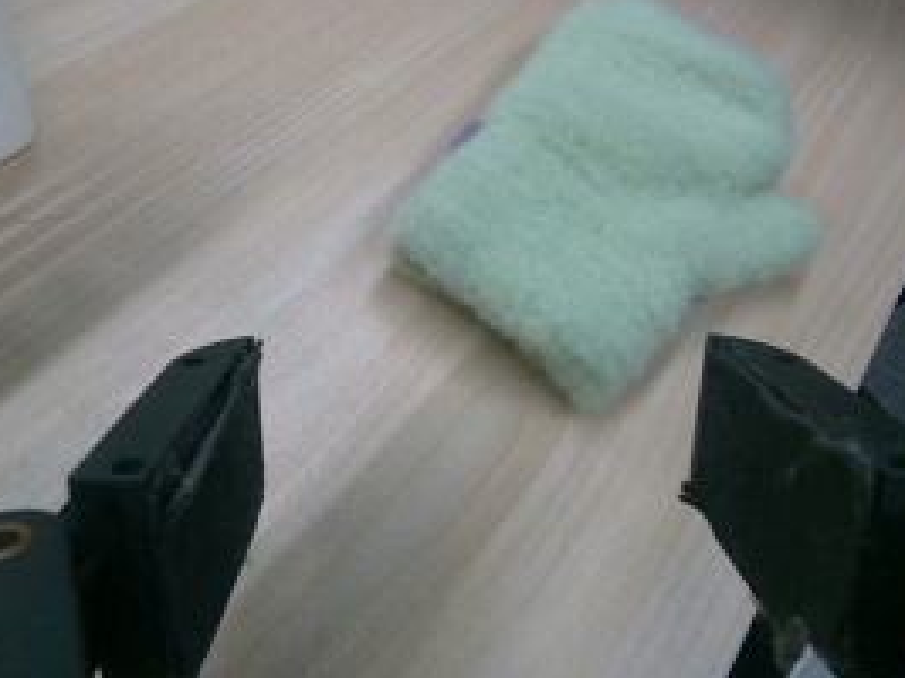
width of the mitten? Tell me briefly. Answer: Probably around 72 millimeters.
How far into the scene is the mitten, counting from the camera? Tell me briefly. Answer: Around 168 millimeters.
